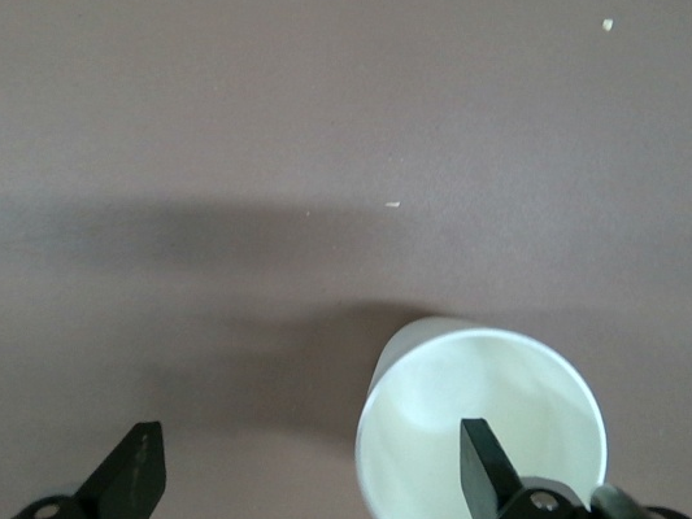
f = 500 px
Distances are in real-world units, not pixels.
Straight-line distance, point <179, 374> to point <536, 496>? ~0.17 metres.
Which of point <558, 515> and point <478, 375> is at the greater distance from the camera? Point <478, 375>.
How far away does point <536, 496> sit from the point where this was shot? ~0.11 metres.
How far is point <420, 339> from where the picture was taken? ~0.20 metres.
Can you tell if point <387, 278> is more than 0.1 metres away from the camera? Yes.
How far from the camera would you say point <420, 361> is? ~0.23 metres.
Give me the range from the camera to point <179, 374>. ~0.23 metres.
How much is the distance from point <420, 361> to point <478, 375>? ~0.03 metres.
